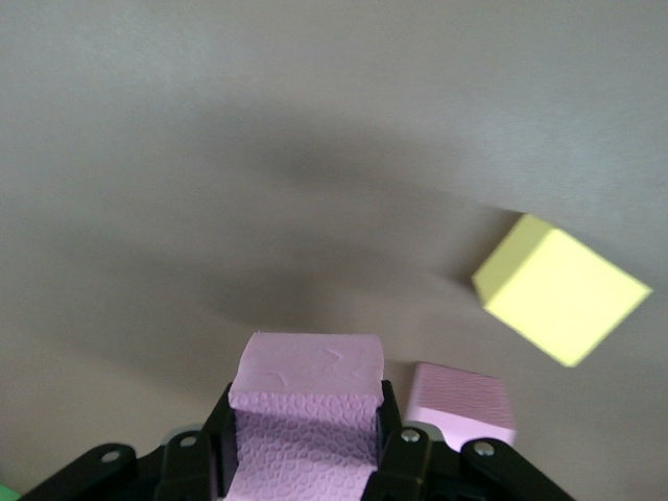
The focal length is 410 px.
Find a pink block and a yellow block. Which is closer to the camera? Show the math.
Pink block: pixel (307, 390), depth ≈ 13.0 cm
Yellow block: pixel (544, 282), depth ≈ 23.0 cm
Comparison: 13.0 < 23.0
Answer: pink block
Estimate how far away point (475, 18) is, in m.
0.255
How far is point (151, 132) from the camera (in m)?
0.323
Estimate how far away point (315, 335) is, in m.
0.170
